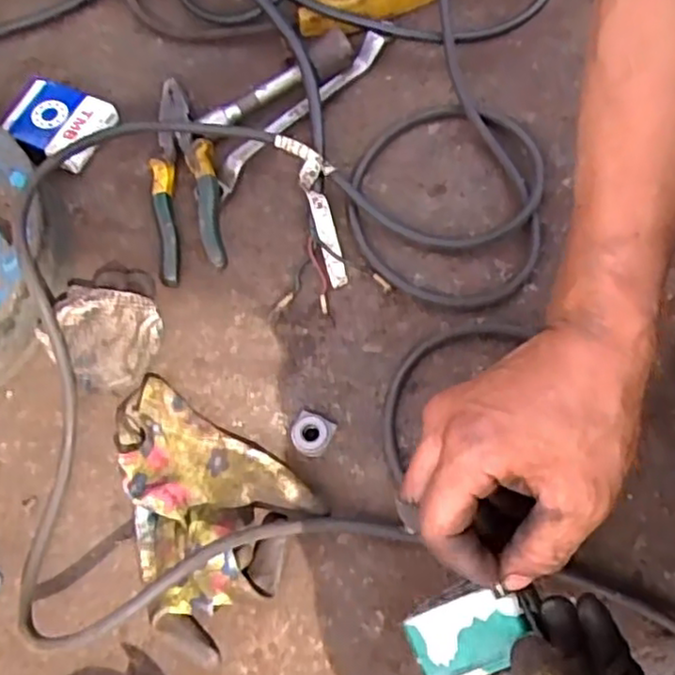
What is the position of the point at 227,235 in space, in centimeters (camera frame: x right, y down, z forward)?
(-8.8, -8.1, 55.9)

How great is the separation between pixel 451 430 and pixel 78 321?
0.934ft

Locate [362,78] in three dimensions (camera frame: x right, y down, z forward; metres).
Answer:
(0.021, -0.221, 0.599)

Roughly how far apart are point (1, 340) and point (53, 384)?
0.05 m

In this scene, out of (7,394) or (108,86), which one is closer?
(7,394)

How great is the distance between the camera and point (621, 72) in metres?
0.32

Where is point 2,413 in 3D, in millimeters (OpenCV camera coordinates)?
(-248, 56, 519)

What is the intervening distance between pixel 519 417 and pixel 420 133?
341 mm

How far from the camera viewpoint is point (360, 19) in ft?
1.96

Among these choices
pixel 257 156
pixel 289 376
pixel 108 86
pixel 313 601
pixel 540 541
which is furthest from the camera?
pixel 108 86

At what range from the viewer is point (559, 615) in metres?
0.34

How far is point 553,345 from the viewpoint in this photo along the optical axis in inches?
13.22

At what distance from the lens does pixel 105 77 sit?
0.63m

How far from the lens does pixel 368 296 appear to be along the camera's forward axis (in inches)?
20.85

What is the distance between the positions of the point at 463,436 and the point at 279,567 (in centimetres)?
19.7

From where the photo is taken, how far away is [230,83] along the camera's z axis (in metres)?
0.62

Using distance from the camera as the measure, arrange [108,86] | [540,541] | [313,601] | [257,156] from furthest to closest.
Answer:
[108,86] > [257,156] > [313,601] > [540,541]

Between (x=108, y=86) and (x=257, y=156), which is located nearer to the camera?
(x=257, y=156)

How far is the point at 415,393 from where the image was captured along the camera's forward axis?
0.50 meters

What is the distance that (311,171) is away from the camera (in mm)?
542

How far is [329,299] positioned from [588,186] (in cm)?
23.4

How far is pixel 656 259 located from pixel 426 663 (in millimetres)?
226

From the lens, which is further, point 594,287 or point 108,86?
point 108,86
